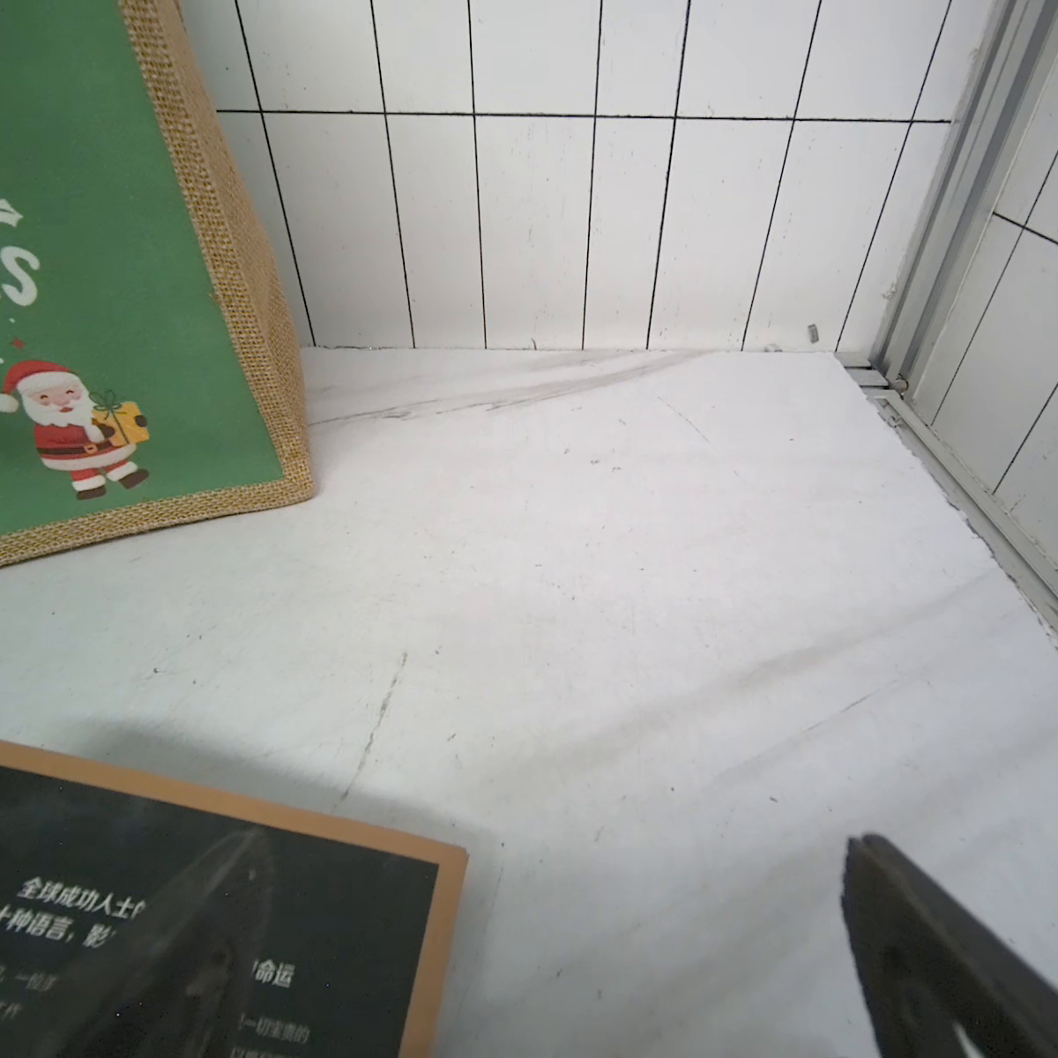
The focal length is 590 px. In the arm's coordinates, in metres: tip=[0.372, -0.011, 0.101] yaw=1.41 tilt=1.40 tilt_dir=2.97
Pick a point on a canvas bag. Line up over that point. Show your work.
Canvas bag: at (69, 292)
Where the gripper would land: (545, 1047)
Gap right in the picture ≈ -0.189 m
Gap up in the picture ≈ 0.186 m
Picture right, in the arm's axes = (cos(yaw), sin(yaw)) = (cos(1.41), sin(1.41)) = (0.160, 0.987)
Picture up, in the arm's axes = (-sin(yaw), cos(yaw)) = (-0.987, 0.160)
Move = gap right × picture right + gap up × picture up = -0.189 × (0.160, 0.987) + 0.186 × (-0.987, 0.160) = (-0.214, -0.157) m
New position = tip + move = (0.372, -0.011) + (-0.214, -0.157) = (0.158, -0.168) m
Length of the move = √((-0.214)² + (-0.157)²) = 0.265 m
Lined up before the move (within 0.02 m)? 0.265 ≥ 0.02, so no
